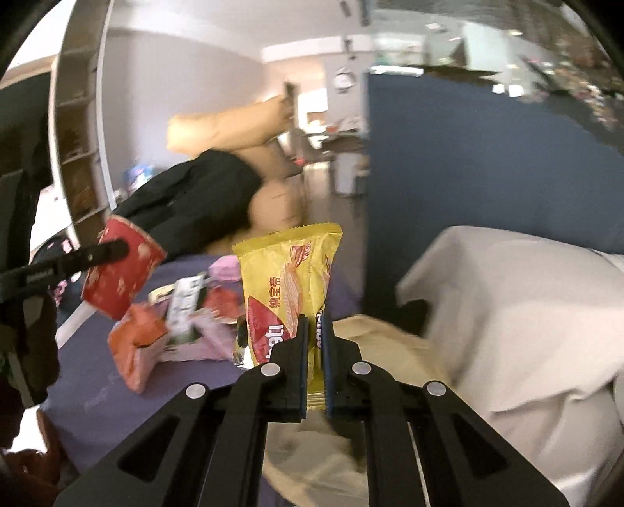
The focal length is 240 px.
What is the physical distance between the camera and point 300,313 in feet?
0.416

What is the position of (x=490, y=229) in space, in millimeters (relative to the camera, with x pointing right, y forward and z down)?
(317, 344, -59)

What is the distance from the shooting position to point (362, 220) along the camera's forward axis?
221.2 centimetres

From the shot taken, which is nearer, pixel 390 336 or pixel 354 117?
pixel 390 336

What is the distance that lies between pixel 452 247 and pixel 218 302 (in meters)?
0.396

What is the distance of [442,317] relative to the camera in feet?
1.025

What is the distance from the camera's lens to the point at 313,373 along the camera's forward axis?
0.349 ft

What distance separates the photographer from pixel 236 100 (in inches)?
112.30

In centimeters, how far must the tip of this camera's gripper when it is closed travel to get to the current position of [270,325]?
2.5

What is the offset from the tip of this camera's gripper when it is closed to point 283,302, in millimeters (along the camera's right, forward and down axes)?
(-17, 3, -14)

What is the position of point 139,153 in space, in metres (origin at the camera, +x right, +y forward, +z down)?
(-1.669, 1.703, -1.054)

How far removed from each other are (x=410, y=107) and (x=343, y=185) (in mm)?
2611

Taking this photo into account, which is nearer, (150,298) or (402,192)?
(402,192)

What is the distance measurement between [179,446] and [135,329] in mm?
362

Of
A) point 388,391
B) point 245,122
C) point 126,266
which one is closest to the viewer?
point 388,391

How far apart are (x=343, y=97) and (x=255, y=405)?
177.16 inches

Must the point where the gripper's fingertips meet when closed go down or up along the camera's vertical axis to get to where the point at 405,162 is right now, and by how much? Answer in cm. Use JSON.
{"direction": "up", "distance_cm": 21.0}

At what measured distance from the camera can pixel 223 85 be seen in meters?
2.504

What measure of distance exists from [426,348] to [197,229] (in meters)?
0.645

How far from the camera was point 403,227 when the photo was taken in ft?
1.422

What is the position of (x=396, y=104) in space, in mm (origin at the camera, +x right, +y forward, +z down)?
(140, 323, -264)

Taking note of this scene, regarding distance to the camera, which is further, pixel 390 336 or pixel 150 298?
pixel 150 298

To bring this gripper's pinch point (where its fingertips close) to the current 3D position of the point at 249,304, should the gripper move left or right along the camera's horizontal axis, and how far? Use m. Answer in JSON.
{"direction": "left", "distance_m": 0.038}

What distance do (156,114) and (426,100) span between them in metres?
2.628

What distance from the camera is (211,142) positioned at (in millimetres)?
998

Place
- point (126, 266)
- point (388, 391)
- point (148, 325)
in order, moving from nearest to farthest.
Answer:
point (388, 391)
point (126, 266)
point (148, 325)

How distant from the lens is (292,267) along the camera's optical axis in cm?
13.7
